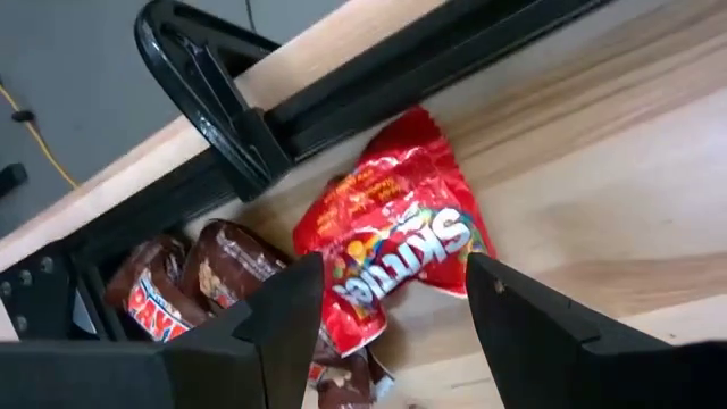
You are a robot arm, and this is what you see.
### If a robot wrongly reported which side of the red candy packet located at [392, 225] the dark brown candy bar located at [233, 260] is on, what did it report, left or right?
right

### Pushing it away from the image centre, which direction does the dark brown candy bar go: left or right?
left

